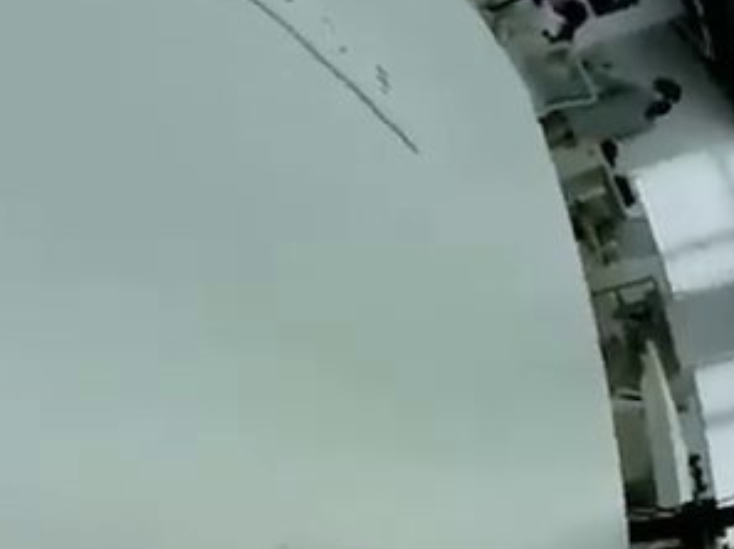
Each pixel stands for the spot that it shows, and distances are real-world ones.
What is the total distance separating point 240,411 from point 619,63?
6.41 metres

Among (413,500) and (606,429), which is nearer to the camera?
(413,500)

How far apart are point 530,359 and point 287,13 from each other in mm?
274

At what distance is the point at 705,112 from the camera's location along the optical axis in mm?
4520

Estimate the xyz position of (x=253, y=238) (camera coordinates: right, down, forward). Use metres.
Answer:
(-0.036, -0.012, 0.166)

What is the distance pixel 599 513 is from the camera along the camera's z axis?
0.42m

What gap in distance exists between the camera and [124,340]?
0.378 ft

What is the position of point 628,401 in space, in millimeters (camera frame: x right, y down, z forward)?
(1134, 497, 2014)

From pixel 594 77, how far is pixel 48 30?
3.34m

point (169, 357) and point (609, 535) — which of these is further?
point (609, 535)

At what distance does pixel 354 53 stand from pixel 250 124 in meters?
0.14

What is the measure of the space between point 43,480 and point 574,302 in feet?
1.88

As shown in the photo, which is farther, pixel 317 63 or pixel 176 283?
pixel 317 63

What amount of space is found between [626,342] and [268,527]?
453.5 cm

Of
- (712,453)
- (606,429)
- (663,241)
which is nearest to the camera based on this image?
(606,429)

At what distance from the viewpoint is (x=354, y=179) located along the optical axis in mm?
237

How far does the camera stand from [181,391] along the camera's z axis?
12.3cm

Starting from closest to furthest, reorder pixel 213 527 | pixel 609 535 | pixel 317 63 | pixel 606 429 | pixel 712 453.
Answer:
pixel 213 527 < pixel 317 63 < pixel 609 535 < pixel 606 429 < pixel 712 453

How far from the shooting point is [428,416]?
0.22 metres

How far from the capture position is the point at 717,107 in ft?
14.64

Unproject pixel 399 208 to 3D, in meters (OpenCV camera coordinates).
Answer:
(0.016, -0.033, 0.263)

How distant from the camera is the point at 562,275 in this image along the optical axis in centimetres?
55.6

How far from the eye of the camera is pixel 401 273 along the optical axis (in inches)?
9.50
